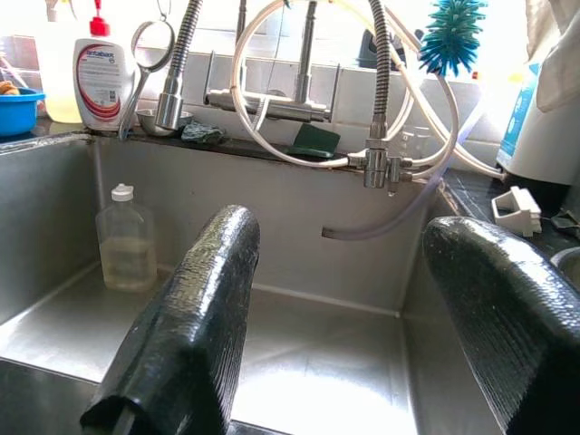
Q: Out of pixel (43, 202) and pixel (347, 52), which is closer in? Answer in JSON.
A: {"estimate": "pixel (43, 202)"}
Q: Estimate how far from the lens pixel (49, 268) is. Report lengths in centimeters. Answer in JSON.
A: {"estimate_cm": 52.5}
Q: distance camera pixel (343, 168)
Report lengths in centimeters. Answer in JSON.
A: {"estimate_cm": 51.3}
Q: If you stretched a string from pixel (343, 168) straight to pixel (238, 88), how long would it be, in centimeters? Answer in JSON.
A: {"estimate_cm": 18.5}
Q: What is the distance between the camera and pixel (319, 84), in centimeters? Answer in JSON.
A: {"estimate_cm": 52.4}
Q: Under 20 centimeters from the camera, pixel (238, 88)? Answer in JSON.
A: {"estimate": false}
Q: Could you tell me how far apart pixel (347, 52) and pixel (43, 202) really are, in centimeters? Answer in JSON.
A: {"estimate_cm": 50.5}
Q: Pixel (284, 252): less than 30 centimeters from camera? Answer in JSON.
A: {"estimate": false}
